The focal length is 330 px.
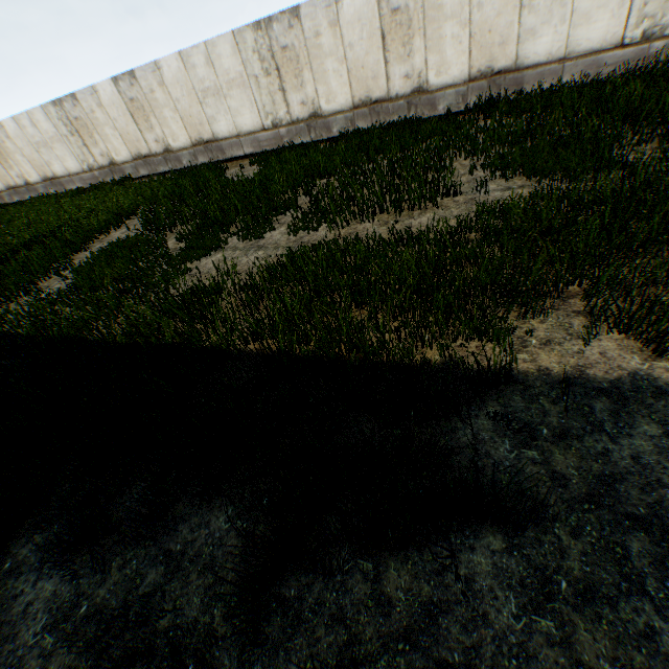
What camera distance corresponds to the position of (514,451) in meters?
2.50

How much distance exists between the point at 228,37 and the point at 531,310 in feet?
45.0

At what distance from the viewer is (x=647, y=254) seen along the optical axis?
3.78 m

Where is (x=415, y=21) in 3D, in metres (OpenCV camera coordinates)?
(2.32, -8.96, 9.58)

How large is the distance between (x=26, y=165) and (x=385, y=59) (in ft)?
65.8

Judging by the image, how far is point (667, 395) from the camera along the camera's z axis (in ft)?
8.34

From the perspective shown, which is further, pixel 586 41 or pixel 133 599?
pixel 586 41

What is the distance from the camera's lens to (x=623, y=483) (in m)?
2.18

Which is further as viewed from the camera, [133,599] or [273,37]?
[273,37]

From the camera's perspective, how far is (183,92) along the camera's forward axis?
42.6ft

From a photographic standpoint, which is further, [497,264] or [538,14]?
[538,14]

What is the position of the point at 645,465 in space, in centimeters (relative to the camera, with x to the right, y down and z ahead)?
(207, 87, 223)

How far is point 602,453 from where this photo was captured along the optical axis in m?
2.35

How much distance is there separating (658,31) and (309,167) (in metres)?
9.25

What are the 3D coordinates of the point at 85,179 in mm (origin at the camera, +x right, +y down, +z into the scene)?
(-13090, -8150, 17562)

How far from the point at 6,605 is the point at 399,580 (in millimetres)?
2968

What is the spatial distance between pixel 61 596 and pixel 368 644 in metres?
2.31

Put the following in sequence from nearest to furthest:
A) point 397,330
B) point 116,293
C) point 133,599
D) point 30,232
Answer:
point 133,599, point 397,330, point 116,293, point 30,232

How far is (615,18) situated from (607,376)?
436 inches

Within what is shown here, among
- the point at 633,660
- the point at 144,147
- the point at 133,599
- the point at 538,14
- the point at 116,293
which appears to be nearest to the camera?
the point at 633,660

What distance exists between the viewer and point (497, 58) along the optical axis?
9.55 m

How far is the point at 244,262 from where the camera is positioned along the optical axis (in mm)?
6207

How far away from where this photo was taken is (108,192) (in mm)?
14352
